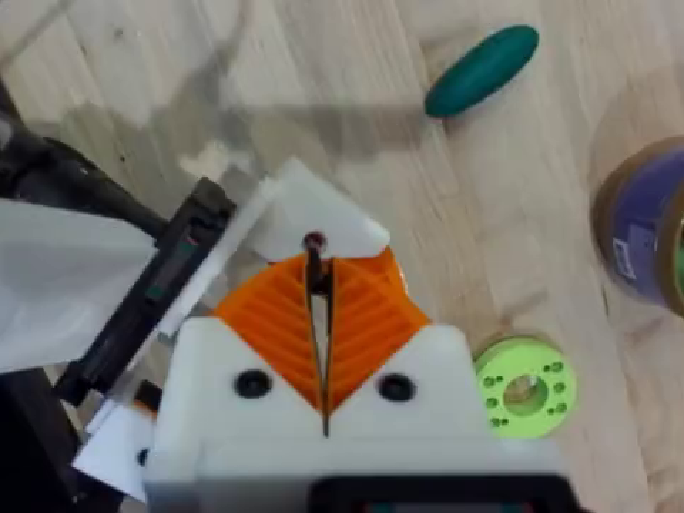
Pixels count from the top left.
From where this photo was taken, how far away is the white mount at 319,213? It's roughly 21.0 centimeters from the lens.
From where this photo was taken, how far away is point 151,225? It's roughly 21.5 centimeters from the lens.
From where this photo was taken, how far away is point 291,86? It's roughly 37.6 centimeters from the lens.
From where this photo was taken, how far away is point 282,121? It's roughly 38.1 centimeters from the lens.
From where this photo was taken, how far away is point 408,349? It's roughly 15.5 centimeters from the lens.
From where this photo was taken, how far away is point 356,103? It's roughly 38.6 centimeters from the lens.
